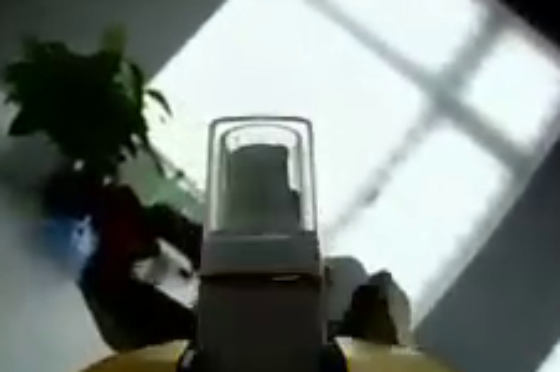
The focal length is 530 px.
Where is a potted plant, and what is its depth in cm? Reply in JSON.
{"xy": [80, 100], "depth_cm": 102.6}
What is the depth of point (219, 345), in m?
0.107
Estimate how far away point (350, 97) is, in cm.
242.3
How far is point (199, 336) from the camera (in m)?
0.109
